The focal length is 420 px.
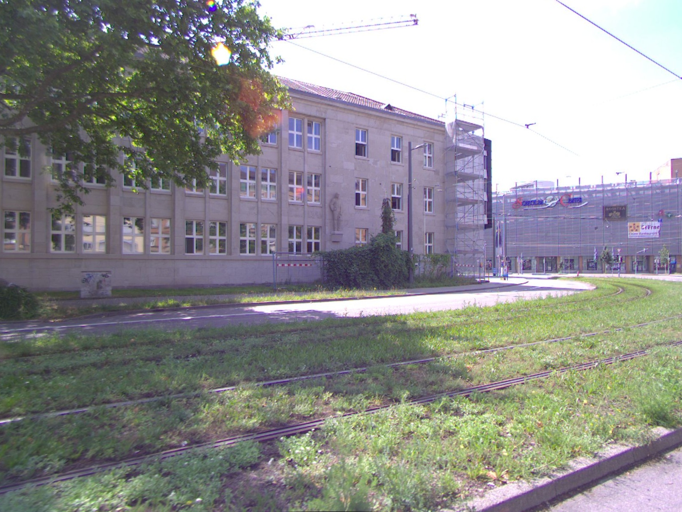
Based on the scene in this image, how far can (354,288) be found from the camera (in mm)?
19490

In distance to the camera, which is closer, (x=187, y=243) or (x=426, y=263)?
(x=187, y=243)

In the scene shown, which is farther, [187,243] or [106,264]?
[187,243]

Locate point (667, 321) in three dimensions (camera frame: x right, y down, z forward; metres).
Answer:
(8.09, 1.55, 10.56)

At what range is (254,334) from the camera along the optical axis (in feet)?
26.6

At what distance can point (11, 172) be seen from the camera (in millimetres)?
24739

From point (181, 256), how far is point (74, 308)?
36.9ft

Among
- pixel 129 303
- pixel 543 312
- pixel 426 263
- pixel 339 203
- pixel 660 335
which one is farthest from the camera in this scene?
pixel 426 263

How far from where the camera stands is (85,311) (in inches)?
500

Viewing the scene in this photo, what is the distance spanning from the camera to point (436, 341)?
7.23 meters

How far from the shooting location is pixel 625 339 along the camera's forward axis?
7.89 m

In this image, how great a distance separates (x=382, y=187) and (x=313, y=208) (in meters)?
6.04

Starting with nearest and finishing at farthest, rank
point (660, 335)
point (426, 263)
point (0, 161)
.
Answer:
point (660, 335), point (0, 161), point (426, 263)

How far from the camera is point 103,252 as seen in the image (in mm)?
21880

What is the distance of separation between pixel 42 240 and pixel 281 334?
1867cm

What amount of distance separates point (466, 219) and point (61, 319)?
2912 centimetres

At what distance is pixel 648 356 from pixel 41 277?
24.0 m

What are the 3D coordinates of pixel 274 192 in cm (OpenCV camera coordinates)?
(-439, -404, 2759)

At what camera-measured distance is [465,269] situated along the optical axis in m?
33.7

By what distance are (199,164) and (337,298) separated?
303 inches

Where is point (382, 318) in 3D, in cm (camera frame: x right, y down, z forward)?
(107, 154, 1077)

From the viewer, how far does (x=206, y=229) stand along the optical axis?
25.1m

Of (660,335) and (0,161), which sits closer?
(660,335)
